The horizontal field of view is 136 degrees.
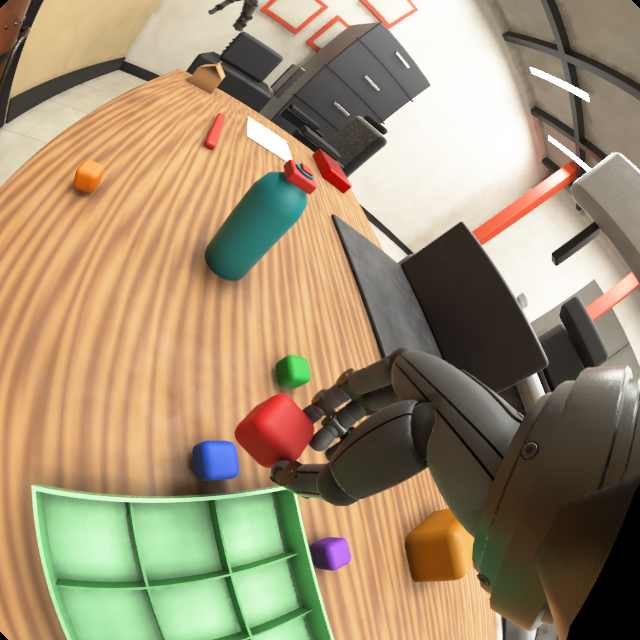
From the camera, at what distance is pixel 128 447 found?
0.162 m

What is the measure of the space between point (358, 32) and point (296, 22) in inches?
37.42

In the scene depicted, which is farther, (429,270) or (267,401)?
(429,270)

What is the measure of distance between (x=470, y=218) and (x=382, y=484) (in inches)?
250.51

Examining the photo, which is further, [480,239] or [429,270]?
[480,239]

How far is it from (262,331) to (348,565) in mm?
323

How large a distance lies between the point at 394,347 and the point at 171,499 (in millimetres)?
521

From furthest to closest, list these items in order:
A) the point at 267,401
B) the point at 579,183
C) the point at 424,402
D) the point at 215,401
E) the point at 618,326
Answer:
1. the point at 618,326
2. the point at 579,183
3. the point at 215,401
4. the point at 267,401
5. the point at 424,402

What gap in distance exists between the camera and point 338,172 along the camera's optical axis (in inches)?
39.93

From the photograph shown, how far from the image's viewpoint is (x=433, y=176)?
13.120 feet

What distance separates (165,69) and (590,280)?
738.6cm

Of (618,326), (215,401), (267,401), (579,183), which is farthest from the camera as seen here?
(618,326)

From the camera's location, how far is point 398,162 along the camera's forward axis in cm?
370.1

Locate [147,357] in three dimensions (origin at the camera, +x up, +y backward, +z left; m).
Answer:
(-0.035, -0.214, 0.161)

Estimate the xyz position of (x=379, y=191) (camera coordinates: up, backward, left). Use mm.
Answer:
(2194, -4168, -1016)

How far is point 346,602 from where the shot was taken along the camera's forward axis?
190 millimetres

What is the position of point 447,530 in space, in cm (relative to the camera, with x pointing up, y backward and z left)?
(-30.9, -27.9, -18.7)

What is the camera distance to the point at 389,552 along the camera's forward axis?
276 mm

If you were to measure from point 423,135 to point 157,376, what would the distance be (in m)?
4.590

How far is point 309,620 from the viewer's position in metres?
0.149

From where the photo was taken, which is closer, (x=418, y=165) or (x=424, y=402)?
(x=424, y=402)

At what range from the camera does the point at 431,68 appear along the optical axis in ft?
7.563

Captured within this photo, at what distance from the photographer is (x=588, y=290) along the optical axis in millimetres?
3208
